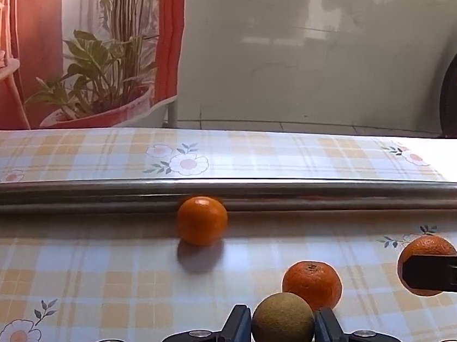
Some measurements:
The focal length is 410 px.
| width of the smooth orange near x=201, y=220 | 4 cm. |
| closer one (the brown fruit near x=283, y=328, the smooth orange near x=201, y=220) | The brown fruit. |
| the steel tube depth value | 29 cm. |
